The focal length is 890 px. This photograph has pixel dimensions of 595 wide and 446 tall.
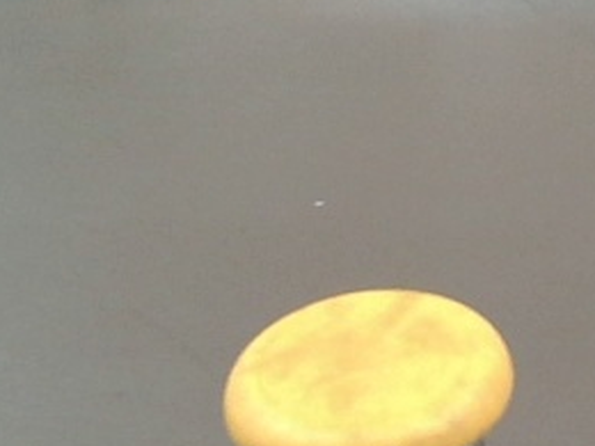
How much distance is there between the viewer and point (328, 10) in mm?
534

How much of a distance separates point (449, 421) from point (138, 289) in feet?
0.673

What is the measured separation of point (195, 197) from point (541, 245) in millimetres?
134

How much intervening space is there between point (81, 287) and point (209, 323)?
0.174 ft

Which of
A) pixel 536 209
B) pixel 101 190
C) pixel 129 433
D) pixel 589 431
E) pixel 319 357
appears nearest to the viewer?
pixel 319 357

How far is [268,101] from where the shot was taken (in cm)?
42.0

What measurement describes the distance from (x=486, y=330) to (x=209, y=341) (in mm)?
156

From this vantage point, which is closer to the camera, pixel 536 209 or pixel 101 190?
pixel 536 209

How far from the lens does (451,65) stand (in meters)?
0.428

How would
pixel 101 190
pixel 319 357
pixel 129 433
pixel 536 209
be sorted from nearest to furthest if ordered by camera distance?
pixel 319 357, pixel 129 433, pixel 536 209, pixel 101 190

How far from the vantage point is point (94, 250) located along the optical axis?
1.060 ft

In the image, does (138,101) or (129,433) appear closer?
(129,433)

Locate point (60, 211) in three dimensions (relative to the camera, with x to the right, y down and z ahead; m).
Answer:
(-0.086, -0.003, 0.355)

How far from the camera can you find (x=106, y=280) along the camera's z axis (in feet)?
0.999

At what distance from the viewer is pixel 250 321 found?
0.881 ft

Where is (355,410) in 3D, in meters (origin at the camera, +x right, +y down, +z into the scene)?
(0.007, 0.023, 0.106)

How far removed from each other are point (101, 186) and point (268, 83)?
4.31 inches

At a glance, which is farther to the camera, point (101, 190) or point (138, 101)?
point (138, 101)

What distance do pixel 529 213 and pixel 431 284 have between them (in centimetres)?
5.2

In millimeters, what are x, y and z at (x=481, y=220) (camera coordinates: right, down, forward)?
(62, -1, 297)

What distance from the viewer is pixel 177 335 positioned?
0.883 feet

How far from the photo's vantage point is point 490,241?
11.23 inches

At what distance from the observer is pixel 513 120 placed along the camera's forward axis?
14.30 inches
